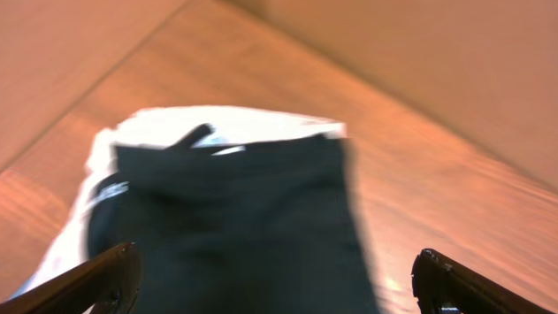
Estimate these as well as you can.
Out of the surface at (27, 26) and the surface at (517, 15), the one further from the camera is the surface at (27, 26).
The range from the camera to the surface at (75, 138) is 0.35 m.
Comparing the surface at (62, 147) with the surface at (540, 160), the object at greater depth is the surface at (540, 160).
The surface at (271, 114) is at a depth of 0.41 m.
Measured from the camera, the surface at (494, 33) is 0.32 m away.
The surface at (540, 160) and the surface at (271, 114) are 0.40 m apart.
The actual distance between the surface at (62, 147) and the surface at (27, 26) is close to 0.15 m.
